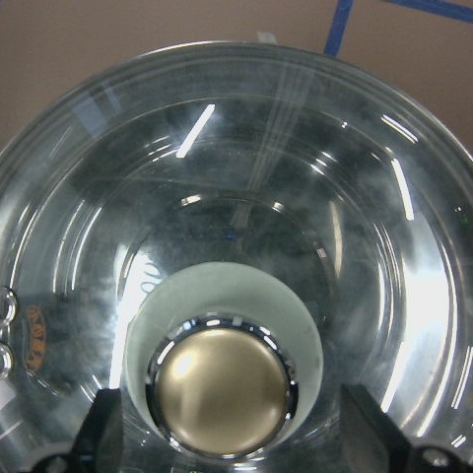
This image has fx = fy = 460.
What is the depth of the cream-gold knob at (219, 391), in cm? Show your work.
Real size: about 3.9 cm
Edge pixels: (155, 391), (289, 391)
Size in pixels = 289 - 155 = 134 px
Distance from the camera = focal length * real size / size in pixels = 460 * 3.9 / 134 = 13.4 cm
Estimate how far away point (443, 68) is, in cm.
30.9
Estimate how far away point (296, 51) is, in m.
0.182
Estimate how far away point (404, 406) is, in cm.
21.7
